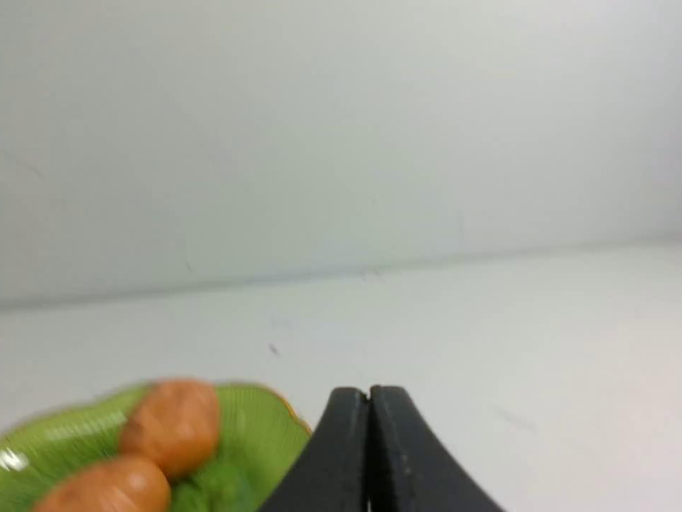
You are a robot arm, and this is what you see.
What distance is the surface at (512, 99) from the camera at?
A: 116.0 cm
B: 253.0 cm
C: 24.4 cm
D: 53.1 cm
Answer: D
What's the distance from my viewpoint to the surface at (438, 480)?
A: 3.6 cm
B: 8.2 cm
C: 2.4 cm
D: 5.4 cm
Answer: B
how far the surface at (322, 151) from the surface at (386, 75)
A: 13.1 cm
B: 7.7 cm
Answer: B
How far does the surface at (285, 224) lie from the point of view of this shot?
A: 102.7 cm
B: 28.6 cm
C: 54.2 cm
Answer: C
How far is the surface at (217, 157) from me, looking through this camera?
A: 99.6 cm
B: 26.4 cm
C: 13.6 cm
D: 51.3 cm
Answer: D
